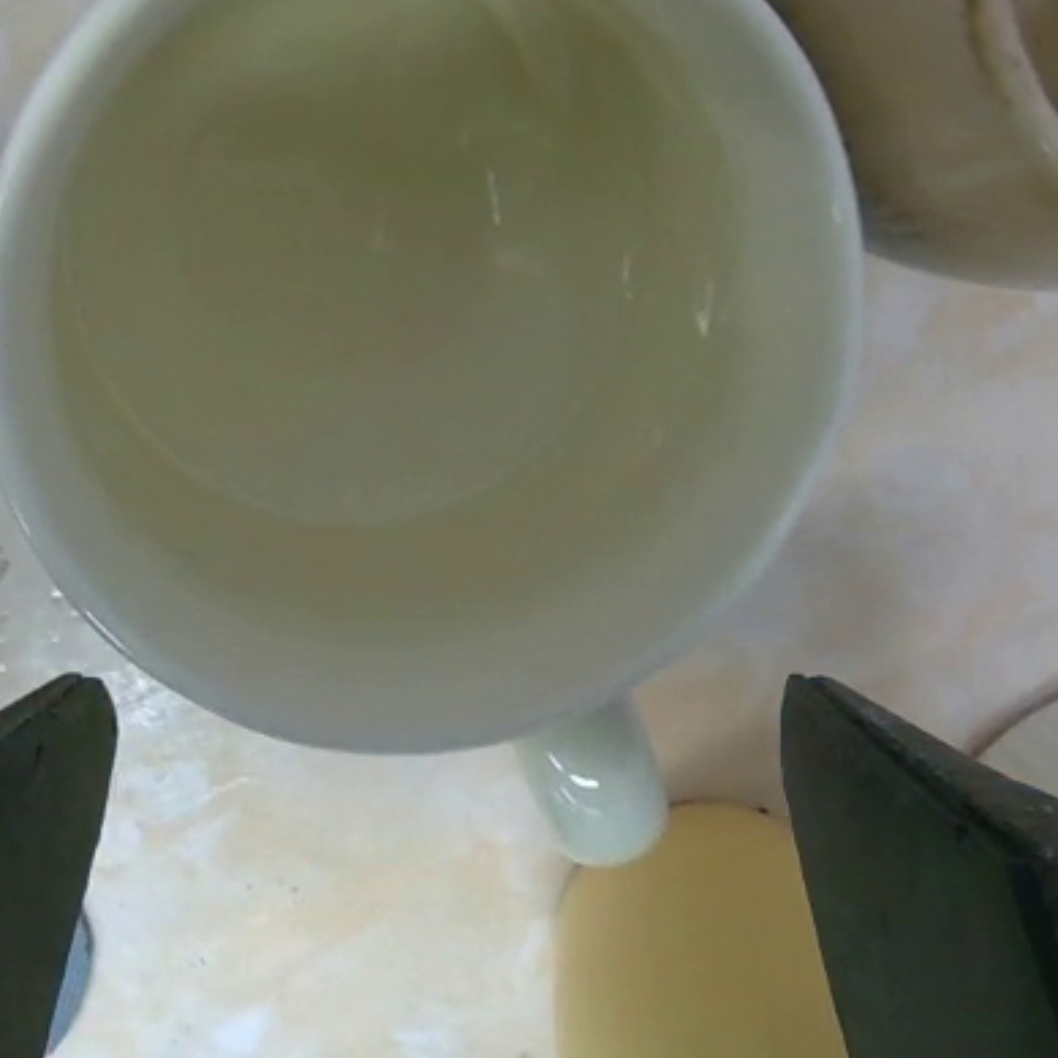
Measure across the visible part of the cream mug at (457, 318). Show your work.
True span ≈ 8.8 cm
Endpoints: (9, 139), (816, 463)
Span in the image = √((816 − 9)² + (463 − 139)²) = 870 px
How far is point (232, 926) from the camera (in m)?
0.242
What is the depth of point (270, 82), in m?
0.180
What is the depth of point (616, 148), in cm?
17.6
